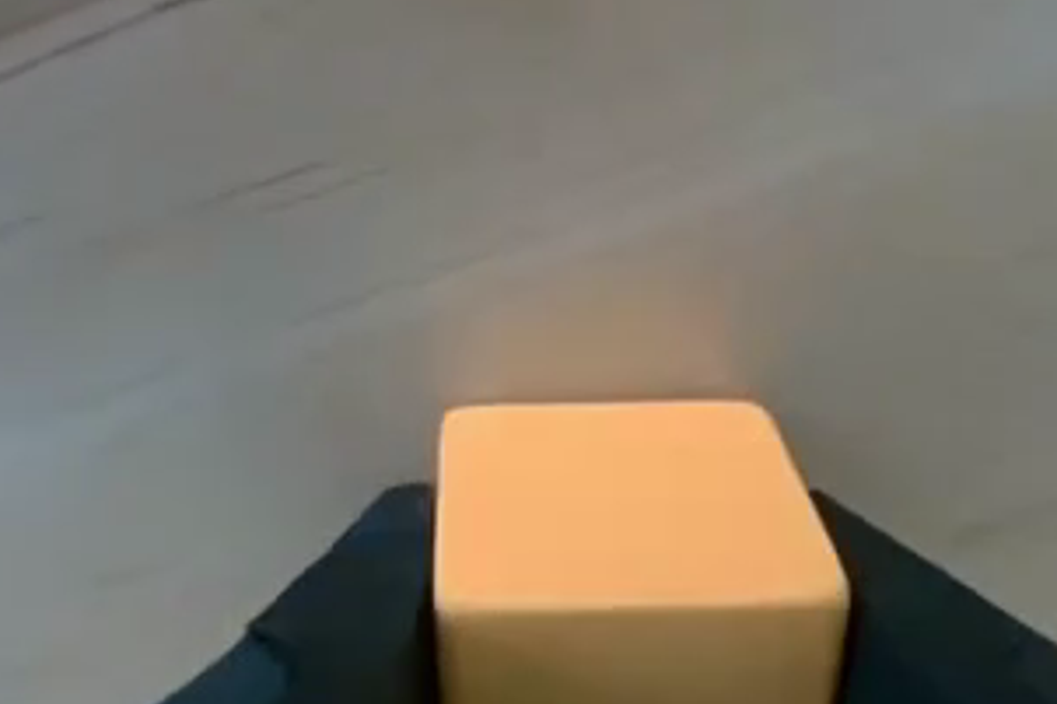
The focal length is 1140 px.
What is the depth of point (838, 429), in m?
0.10
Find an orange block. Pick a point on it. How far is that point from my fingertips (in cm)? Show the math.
Where the fingertips would meet: at (613, 552), depth ≈ 11.0 cm
Orange block: at (638, 632), depth ≈ 7.6 cm
Forward = object depth − fingertip depth = 7.6 − 11.0 = -3.4 cm
Right of the fingertips ≈ -0.1 cm
Down from the fingertips ≈ 0.0 cm
Distance = √(forward² + right² + down²) = √((-3.4)² + (-0.1)² + 0.0²) = 3.4 cm
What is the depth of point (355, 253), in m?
0.09
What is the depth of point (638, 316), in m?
0.10
